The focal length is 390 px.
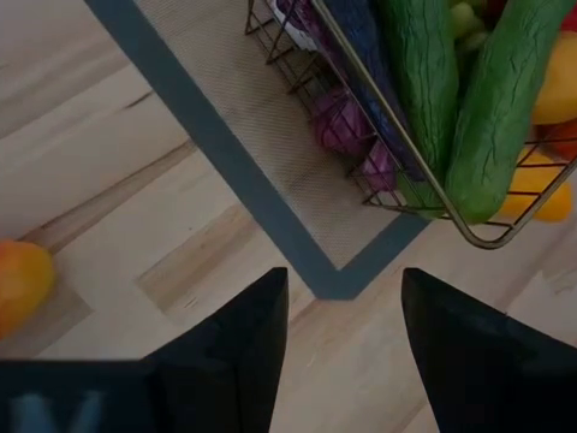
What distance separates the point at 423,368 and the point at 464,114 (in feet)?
0.505

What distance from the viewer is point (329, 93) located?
26.2cm

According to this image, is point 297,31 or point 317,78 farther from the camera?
point 317,78

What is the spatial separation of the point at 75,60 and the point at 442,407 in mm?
277

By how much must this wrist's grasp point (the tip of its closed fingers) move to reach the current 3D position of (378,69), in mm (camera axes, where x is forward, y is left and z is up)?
(93, -30, 97)

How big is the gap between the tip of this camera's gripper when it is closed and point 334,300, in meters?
0.198

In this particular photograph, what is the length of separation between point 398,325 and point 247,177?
17.3 cm

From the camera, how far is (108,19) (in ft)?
0.849

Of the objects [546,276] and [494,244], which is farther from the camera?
[546,276]

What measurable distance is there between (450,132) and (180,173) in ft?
0.568

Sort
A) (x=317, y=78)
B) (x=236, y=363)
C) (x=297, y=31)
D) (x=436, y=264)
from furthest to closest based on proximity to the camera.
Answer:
(x=436, y=264) > (x=317, y=78) > (x=297, y=31) > (x=236, y=363)

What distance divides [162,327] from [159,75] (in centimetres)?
16.9

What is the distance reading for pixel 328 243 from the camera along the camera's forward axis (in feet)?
0.986

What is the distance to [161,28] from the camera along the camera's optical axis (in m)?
0.268

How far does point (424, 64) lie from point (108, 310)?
238mm

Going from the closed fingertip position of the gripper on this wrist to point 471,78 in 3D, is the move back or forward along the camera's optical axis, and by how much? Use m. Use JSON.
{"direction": "forward", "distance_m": 0.093}

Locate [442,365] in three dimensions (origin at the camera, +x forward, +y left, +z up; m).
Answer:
(0.078, -0.032, -0.031)

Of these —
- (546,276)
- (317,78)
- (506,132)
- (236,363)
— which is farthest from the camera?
(546,276)

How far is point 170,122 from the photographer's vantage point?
0.268 metres

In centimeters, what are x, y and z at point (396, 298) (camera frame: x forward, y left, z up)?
(31.7, -8.9, -6.8)

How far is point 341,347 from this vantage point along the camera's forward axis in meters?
0.301

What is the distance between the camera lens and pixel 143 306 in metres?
0.260

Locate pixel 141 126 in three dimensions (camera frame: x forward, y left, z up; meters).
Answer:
(0.263, 0.096, 0.059)

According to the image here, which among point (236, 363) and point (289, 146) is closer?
point (236, 363)

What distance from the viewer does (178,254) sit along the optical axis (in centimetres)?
26.7

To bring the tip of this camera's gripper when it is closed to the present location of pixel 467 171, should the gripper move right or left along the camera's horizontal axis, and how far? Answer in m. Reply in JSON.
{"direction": "right", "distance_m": 0.074}

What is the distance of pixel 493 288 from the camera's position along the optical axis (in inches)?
13.75
